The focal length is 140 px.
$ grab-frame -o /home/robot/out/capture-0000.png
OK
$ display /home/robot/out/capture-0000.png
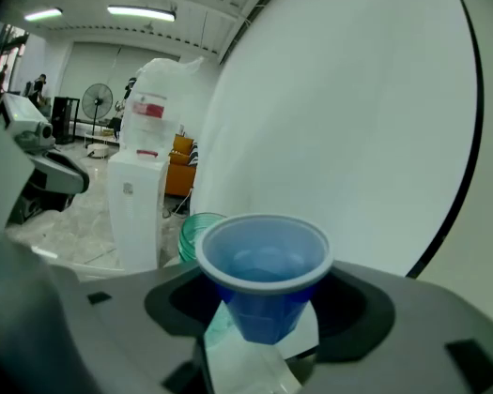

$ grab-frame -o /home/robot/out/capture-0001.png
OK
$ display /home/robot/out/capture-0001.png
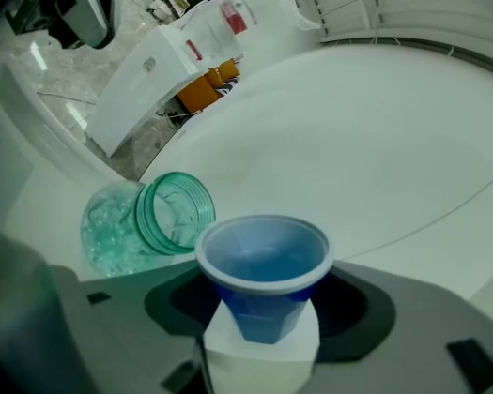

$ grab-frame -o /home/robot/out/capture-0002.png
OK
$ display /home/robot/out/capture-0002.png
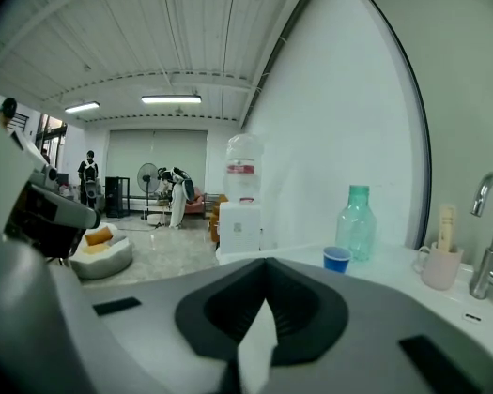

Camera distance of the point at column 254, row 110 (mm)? 2649 mm
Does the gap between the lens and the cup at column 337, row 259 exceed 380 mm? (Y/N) N
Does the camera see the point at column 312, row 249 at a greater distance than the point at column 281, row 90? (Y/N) N
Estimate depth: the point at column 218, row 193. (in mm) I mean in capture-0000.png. 593 mm
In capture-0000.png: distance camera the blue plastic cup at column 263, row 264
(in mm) 106 mm
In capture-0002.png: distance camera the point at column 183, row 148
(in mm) 4103 mm
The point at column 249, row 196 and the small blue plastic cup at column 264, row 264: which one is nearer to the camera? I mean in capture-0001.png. The small blue plastic cup at column 264, row 264
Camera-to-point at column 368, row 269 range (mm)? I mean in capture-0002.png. 297 mm
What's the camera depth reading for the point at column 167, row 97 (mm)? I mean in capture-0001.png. 663 mm
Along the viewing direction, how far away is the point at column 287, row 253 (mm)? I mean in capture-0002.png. 429 mm
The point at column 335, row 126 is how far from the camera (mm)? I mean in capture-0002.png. 587 mm
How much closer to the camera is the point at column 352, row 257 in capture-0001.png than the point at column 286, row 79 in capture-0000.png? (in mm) 139 mm
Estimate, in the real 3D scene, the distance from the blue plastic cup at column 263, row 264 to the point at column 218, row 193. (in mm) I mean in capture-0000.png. 509 mm
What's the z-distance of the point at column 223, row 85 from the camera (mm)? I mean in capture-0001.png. 1434 mm
